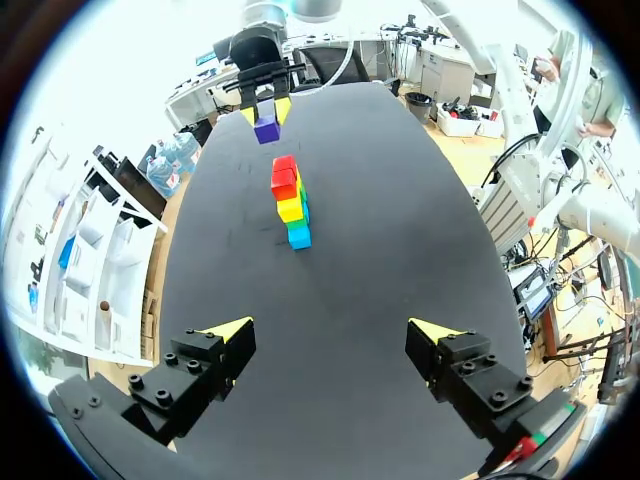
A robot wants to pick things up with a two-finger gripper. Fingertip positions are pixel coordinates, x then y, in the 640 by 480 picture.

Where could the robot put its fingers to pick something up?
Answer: [[271, 196], [305, 189]]

